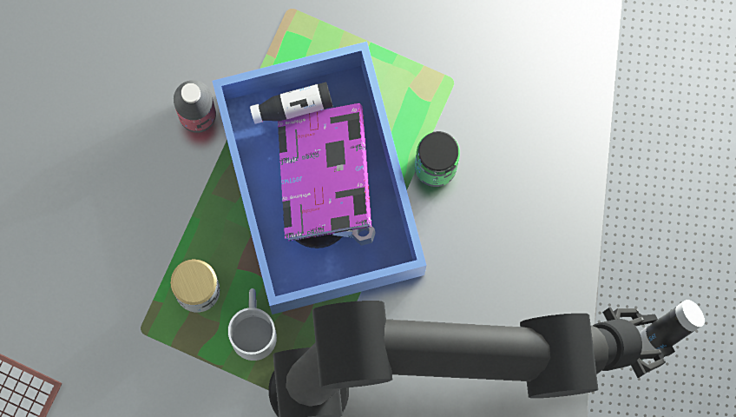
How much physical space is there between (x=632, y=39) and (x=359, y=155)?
1197 mm

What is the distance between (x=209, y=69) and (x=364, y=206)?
15.19 inches

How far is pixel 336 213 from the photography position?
4.14 metres

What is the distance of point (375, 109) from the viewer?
4224 millimetres

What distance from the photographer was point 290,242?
4.25 metres

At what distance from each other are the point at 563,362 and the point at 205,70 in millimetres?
984

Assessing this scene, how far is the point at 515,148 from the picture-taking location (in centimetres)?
428.5

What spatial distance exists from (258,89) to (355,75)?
16.6cm

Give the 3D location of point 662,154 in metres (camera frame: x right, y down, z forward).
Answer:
(0.591, -0.109, 5.155)

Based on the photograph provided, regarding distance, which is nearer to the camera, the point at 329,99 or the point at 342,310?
the point at 342,310

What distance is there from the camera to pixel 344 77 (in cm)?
429.8

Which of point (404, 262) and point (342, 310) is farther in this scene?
point (404, 262)

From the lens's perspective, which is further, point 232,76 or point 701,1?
point 701,1

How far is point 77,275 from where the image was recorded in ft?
13.93

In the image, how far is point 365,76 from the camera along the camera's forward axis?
13.957 feet

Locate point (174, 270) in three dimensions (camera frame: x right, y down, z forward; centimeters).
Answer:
(-32.1, 10.3, 424.8)

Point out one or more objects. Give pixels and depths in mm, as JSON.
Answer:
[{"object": "book", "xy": [324, 173], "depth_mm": 4170}, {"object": "jar", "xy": [437, 159], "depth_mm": 4133}]

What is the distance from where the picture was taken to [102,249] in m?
4.25
